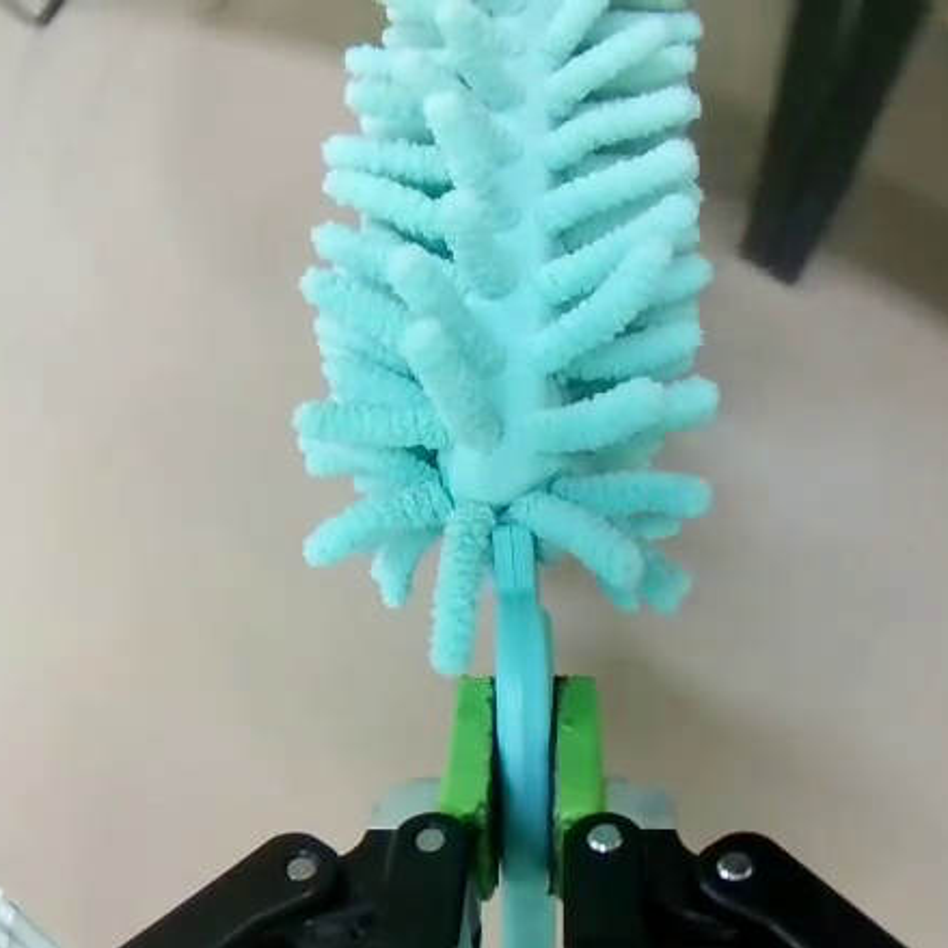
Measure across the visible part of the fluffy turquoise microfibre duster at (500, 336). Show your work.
Physical span ~ 6.3 cm
Endpoints: (318, 336), (700, 336)
Span in pixels = 700 - 318 = 382 px
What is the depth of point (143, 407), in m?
0.292
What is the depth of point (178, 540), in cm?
28.7
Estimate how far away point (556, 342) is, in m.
0.109
